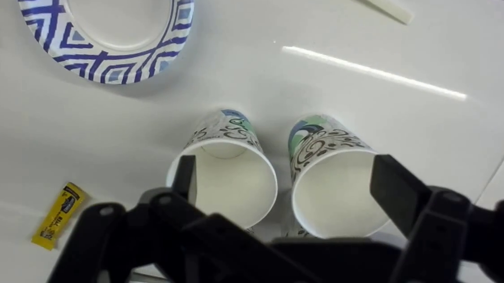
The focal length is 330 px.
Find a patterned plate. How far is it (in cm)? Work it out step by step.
Position in the image: (114, 66)
Edge pixels: (25, 23), (192, 23)
Size in the image = 192 - 25 = 167 px
True size ~ 14.7 cm
Depth = focal length * true size / size in the image = 330 * 14.7 / 167 = 29.0 cm
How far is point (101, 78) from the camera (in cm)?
30.6
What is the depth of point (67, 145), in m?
0.375
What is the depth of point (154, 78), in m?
0.341
